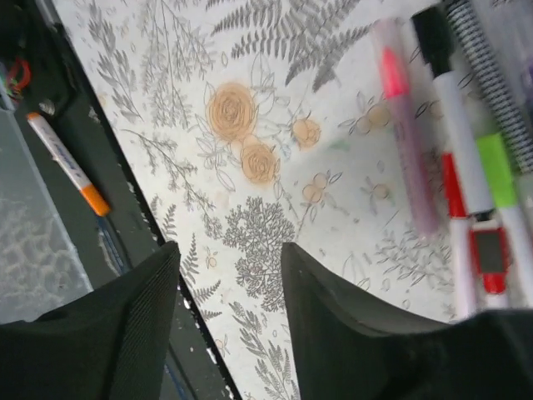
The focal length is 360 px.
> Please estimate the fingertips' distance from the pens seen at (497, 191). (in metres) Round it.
Roughly 0.13 metres
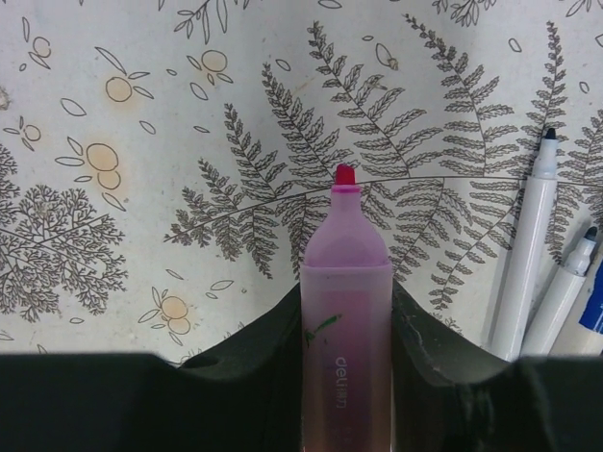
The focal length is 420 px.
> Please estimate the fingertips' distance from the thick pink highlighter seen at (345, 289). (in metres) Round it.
Roughly 0.04 metres
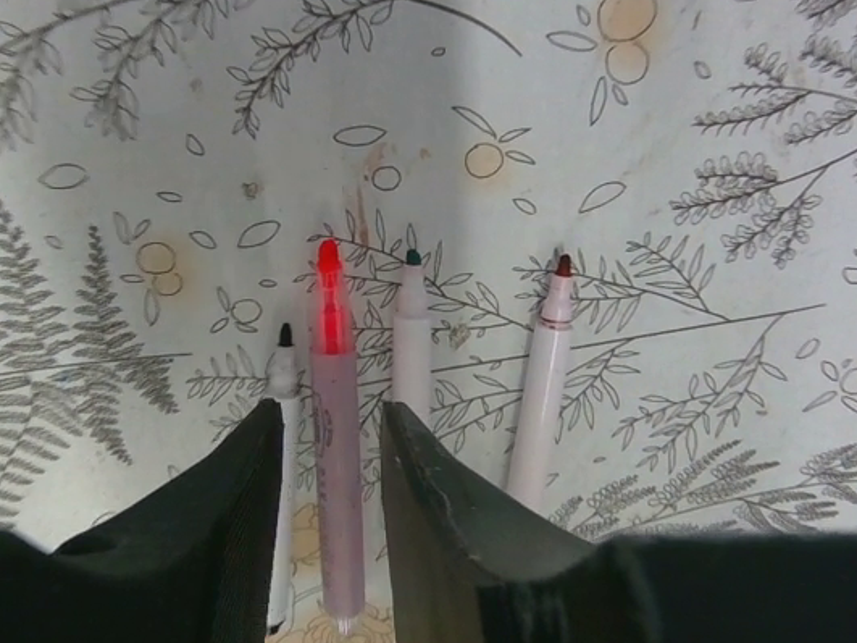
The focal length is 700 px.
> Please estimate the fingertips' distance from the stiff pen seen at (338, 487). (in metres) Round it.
Roughly 0.03 metres
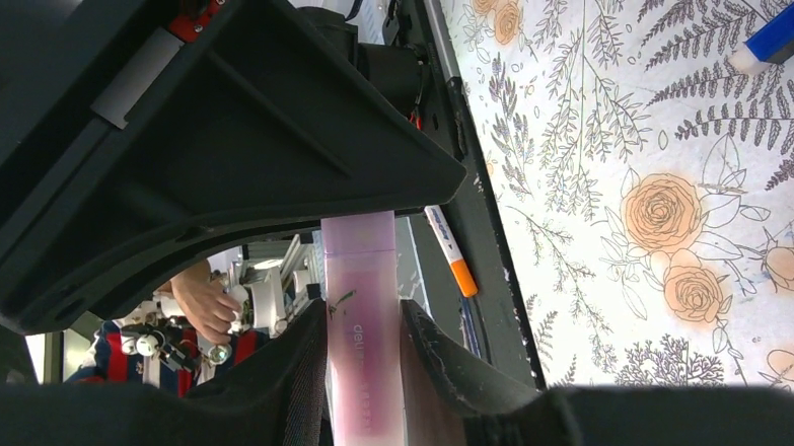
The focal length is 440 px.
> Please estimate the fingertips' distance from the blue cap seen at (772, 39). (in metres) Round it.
Roughly 0.18 metres
